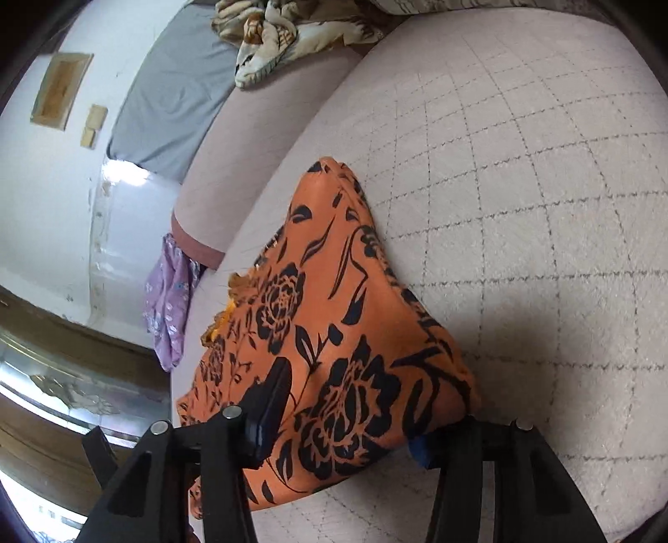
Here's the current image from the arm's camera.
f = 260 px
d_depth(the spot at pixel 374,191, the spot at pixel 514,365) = 4 in
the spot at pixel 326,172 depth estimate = 8 in
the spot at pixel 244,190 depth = 20 in
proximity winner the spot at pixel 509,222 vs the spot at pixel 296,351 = the spot at pixel 509,222
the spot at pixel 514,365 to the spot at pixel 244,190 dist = 22 in
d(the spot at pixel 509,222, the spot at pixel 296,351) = 6 in
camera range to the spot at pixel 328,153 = 12 in
